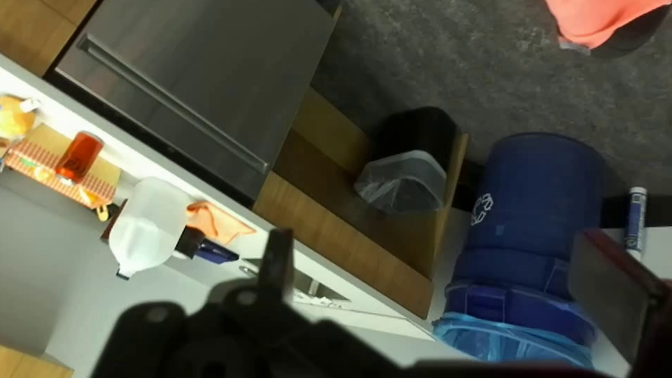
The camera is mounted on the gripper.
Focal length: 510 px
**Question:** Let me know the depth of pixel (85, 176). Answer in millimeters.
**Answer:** ~1398 millimeters.

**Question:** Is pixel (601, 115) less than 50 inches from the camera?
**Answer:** No.

